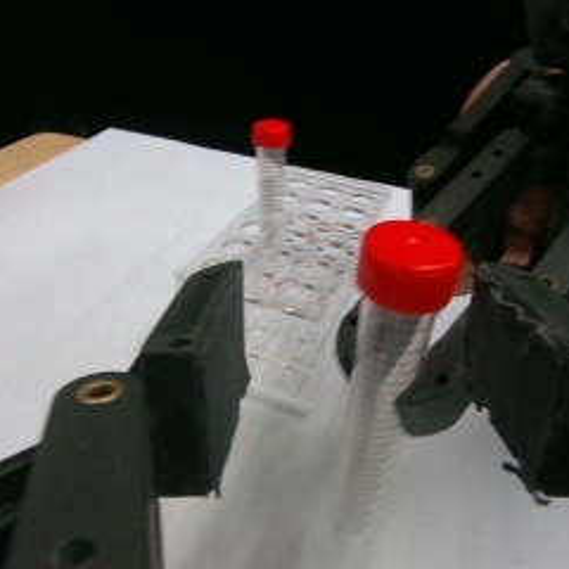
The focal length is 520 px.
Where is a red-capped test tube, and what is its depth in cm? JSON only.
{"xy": [271, 129], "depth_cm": 29.5}
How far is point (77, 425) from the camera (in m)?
0.064
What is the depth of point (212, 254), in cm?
28.5
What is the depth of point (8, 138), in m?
1.399
